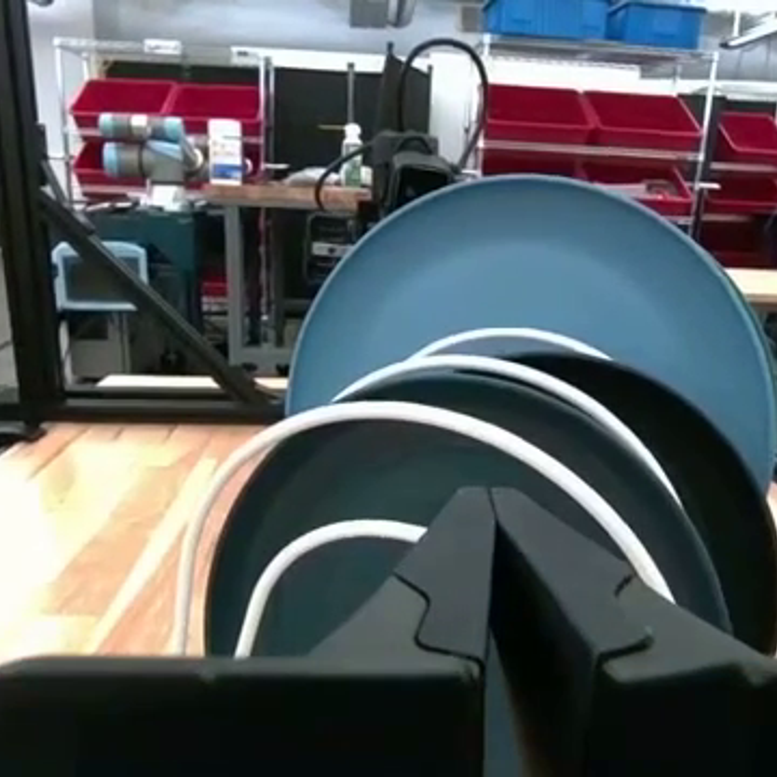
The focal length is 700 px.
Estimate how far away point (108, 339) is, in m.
2.576
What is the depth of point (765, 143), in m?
4.175
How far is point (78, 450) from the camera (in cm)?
65.4
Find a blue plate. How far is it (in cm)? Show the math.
Location: (536, 251)
Opposite edges: (329, 280), (766, 349)
Size in pixels = √((766 - 329)² + (349 - 280)²) = 442 px
Actual size ≈ 23.2 cm
Depth = focal length · actual size / size in pixels = 700 · 23.2 / 442 = 36.7 cm
